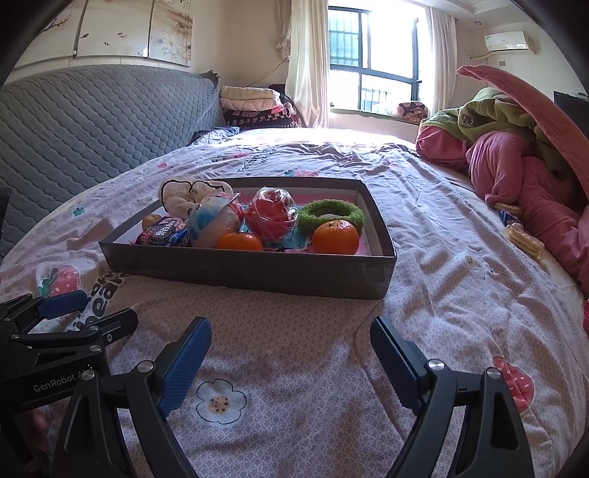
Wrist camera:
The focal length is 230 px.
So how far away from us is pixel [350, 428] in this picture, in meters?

I'd say 0.089 m.

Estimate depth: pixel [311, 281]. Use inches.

6.6 in.

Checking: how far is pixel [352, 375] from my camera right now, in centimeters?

That's 11.5 cm.

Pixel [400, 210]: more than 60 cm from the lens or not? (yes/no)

no

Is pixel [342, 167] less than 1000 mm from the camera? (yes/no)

yes

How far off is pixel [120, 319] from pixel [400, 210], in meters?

Close to 0.363 m.

